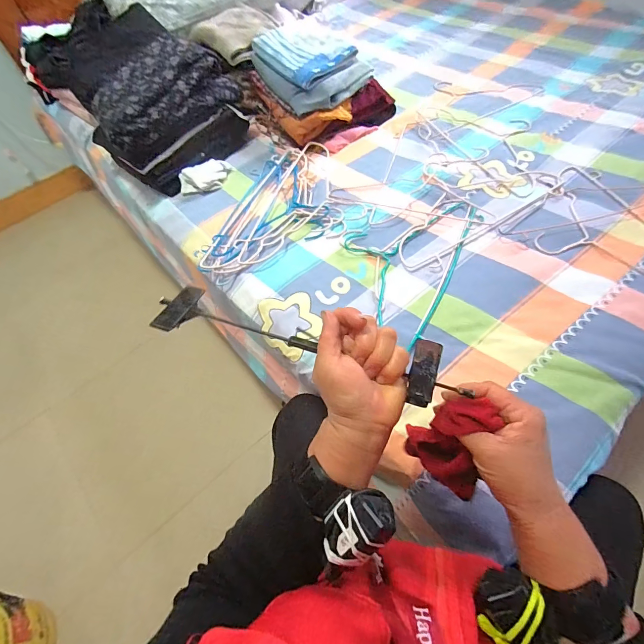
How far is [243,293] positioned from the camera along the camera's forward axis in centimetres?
76.6

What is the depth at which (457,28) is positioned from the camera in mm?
1436

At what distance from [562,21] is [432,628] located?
7.176 feet

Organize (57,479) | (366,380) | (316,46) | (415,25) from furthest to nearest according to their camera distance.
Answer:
(415,25) → (57,479) → (316,46) → (366,380)

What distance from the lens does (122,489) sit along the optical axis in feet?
3.431

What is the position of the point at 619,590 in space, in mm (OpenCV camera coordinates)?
(405, 366, 488)

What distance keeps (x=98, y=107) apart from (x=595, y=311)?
126.2cm

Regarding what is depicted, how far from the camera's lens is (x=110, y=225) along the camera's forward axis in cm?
175.9

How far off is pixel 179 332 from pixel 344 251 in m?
0.672

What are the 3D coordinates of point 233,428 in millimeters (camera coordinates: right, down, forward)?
(-272, 326, 1102)

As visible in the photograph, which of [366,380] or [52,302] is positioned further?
[52,302]

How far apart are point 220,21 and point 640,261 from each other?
127.7cm

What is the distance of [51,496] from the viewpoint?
1.063m

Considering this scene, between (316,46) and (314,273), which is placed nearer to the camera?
(314,273)

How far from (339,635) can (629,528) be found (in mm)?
540

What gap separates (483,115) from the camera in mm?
1048

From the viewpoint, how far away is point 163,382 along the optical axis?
1.165 m

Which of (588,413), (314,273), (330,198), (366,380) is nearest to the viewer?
(366,380)

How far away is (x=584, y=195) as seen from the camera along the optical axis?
2.686 ft

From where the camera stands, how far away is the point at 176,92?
0.883m

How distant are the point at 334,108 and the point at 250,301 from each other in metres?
0.589

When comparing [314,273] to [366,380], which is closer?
[366,380]

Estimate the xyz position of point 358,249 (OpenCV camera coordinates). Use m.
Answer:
(0.081, -0.160, 0.787)
